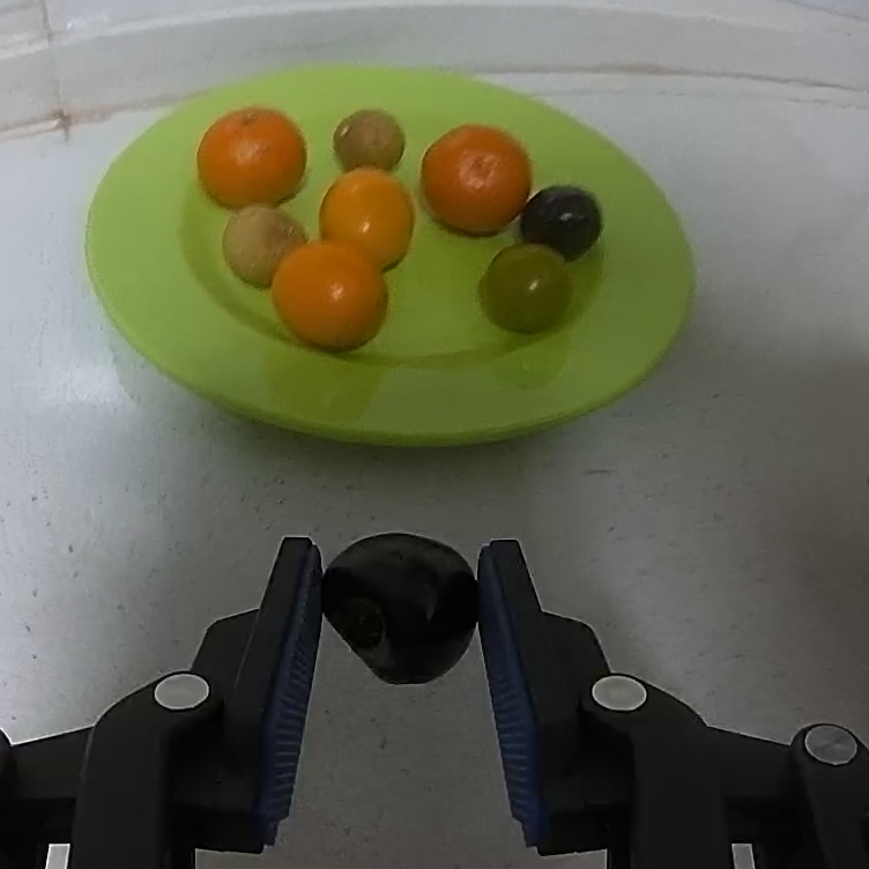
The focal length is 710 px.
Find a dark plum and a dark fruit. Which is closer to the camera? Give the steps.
Dark plum: at (561, 221), depth ≈ 23.8 cm
Dark fruit: at (402, 622), depth ≈ 10.9 cm
Depths: 10.9 < 23.8
Closer: dark fruit
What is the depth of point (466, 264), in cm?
25.0
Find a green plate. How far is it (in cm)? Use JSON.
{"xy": [628, 336], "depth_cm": 21.5}
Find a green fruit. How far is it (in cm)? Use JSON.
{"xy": [526, 287], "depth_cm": 21.5}
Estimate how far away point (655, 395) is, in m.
0.223
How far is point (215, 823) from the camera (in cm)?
6.3
